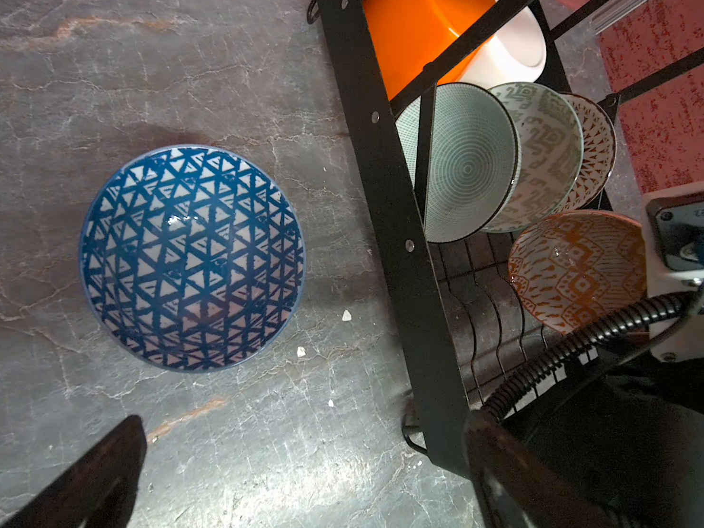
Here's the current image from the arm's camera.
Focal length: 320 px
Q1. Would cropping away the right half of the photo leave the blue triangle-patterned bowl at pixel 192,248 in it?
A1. Yes

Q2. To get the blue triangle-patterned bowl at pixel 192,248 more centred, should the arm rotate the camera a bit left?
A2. Yes

